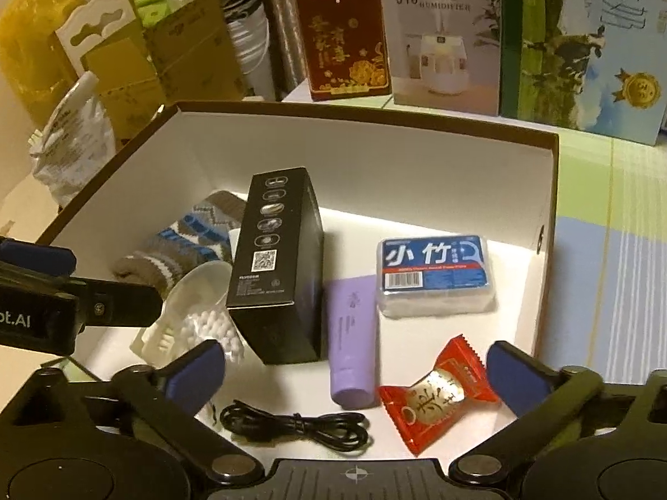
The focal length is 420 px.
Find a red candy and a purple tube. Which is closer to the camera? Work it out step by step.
Red candy: at (423, 409), depth ≈ 23.9 cm
Purple tube: at (351, 320), depth ≈ 29.1 cm
Compare the depths: 23.9 < 29.1
Closer: red candy
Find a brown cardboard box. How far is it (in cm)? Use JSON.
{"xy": [183, 57], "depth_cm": 98.7}
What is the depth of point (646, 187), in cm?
36.2
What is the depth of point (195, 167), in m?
0.41
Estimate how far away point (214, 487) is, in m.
0.05
